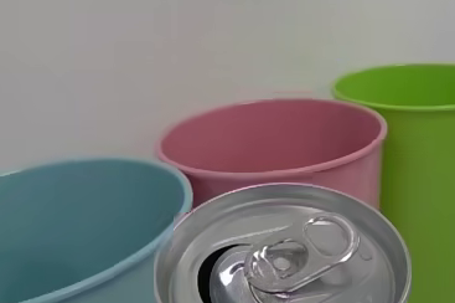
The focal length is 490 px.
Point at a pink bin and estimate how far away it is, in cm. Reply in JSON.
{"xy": [341, 163], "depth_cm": 29.0}
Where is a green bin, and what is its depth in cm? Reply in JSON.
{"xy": [444, 152], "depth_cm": 38.8}
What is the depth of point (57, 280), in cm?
34.2
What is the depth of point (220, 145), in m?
0.42
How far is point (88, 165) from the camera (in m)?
0.33
